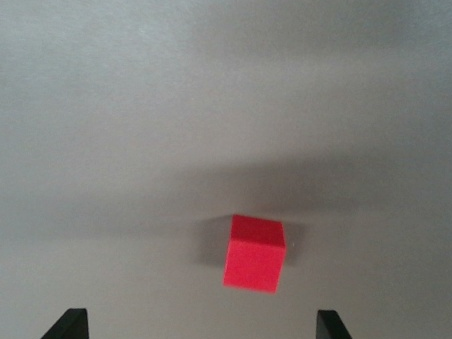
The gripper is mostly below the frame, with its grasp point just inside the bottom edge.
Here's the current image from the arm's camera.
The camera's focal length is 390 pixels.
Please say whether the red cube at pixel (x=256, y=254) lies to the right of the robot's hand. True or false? True.
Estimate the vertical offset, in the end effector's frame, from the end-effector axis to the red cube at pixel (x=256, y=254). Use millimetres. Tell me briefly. A correction of 17 mm up.
